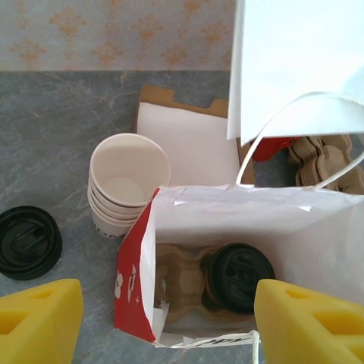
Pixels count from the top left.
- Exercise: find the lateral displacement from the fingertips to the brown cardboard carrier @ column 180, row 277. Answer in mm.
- 17 millimetres to the right
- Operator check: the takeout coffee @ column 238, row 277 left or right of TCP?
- Right
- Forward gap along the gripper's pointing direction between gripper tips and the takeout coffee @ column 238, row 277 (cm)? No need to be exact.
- 21 centimetres
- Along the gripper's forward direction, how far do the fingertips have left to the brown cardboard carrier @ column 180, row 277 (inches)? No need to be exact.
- 10 inches
